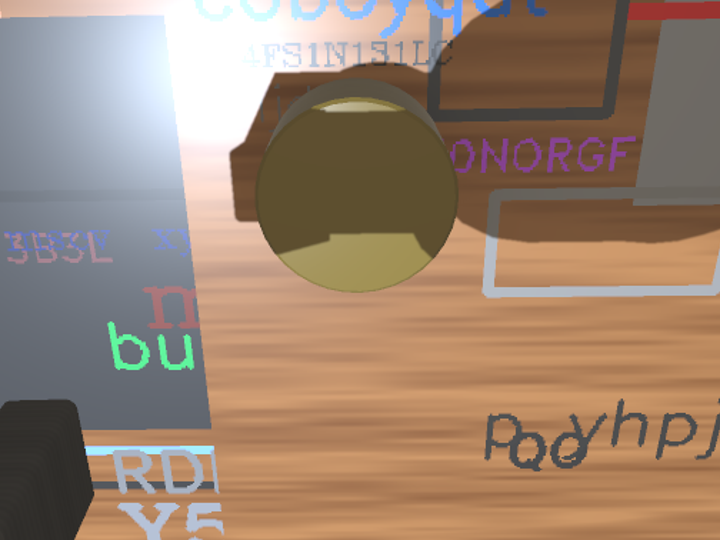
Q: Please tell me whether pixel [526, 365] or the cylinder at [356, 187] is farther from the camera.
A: Pixel [526, 365]
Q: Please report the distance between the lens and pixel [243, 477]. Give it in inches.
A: 8.9 in
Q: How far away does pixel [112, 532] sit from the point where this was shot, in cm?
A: 23.4 cm
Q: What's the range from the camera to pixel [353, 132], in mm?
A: 154 mm
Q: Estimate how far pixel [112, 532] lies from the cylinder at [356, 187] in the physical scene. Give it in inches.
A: 6.0 in
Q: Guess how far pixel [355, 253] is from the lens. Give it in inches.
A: 6.5 in
